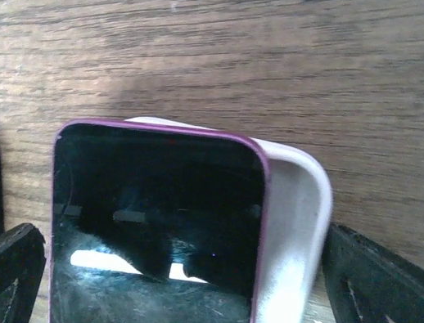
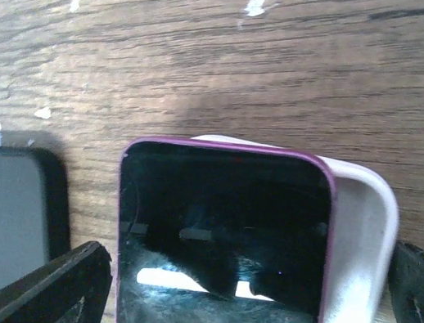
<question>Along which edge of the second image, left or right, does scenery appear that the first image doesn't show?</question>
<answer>left</answer>
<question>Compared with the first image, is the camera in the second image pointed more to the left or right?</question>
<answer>left</answer>
